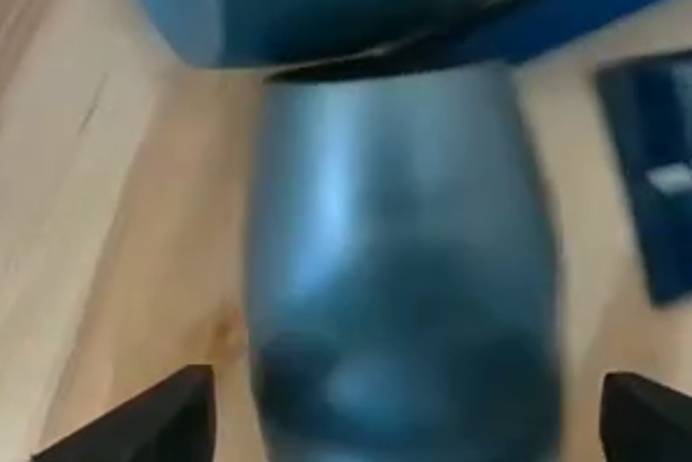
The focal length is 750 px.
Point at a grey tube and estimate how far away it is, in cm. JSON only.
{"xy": [393, 367], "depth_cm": 10.3}
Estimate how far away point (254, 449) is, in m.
0.132
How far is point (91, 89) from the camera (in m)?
0.122
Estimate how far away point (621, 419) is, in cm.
10.2
